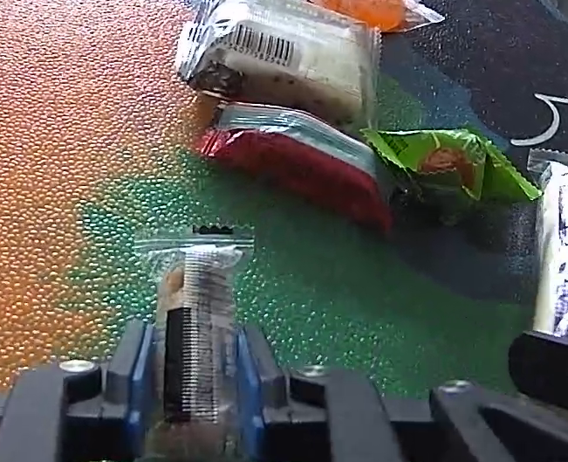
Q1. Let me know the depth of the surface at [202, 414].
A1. Depth: 13.5 centimetres.

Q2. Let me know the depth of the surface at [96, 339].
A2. Depth: 17.0 centimetres.

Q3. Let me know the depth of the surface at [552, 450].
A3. Depth: 8.5 centimetres.

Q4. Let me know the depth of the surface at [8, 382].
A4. Depth: 15.4 centimetres.

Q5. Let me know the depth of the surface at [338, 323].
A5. Depth: 19.7 centimetres.

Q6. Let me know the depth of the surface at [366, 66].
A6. Depth: 25.3 centimetres.

